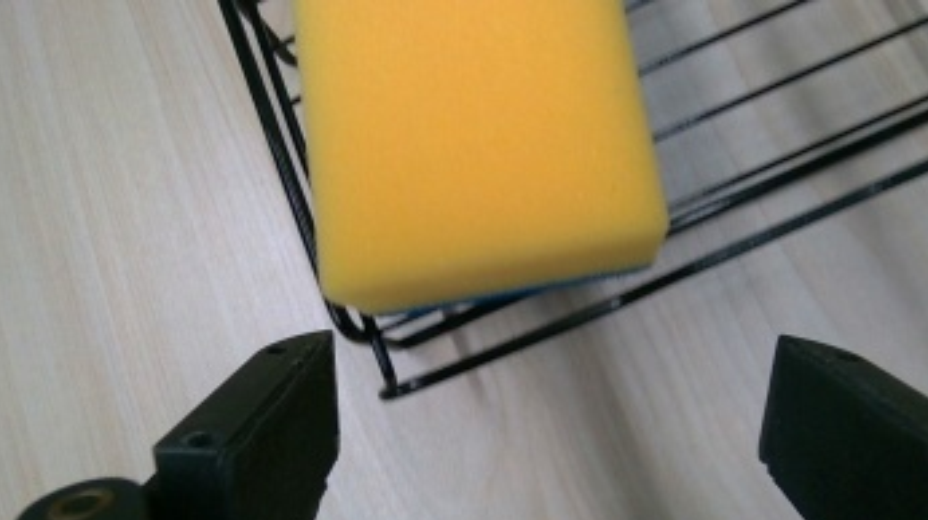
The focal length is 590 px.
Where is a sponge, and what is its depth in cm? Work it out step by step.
Pixel: (473, 140)
Endpoints: (309, 160), (646, 130)
Apparent size = sqrt((646 - 309)^2 + (160 - 130)^2) = 338 px
Physical size: about 6.3 cm
Depth = focal length * physical size / apparent size = 590 * 6.3 / 338 = 11.0 cm
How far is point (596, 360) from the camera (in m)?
0.17
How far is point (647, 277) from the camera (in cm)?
17.5
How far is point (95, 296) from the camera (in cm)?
20.1
